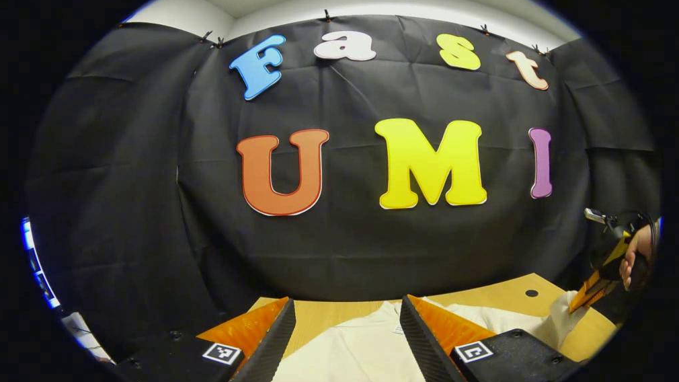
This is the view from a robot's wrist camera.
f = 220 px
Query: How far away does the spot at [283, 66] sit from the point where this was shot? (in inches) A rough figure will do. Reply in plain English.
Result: The z-distance from the camera to the spot at [283, 66] is 27 in.
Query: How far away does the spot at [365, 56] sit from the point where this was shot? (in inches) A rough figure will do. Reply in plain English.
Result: The z-distance from the camera to the spot at [365, 56] is 26 in.
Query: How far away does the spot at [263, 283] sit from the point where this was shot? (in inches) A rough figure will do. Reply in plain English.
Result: The z-distance from the camera to the spot at [263, 283] is 26 in.
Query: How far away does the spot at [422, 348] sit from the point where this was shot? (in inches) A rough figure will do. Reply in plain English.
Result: The z-distance from the camera to the spot at [422, 348] is 3 in.
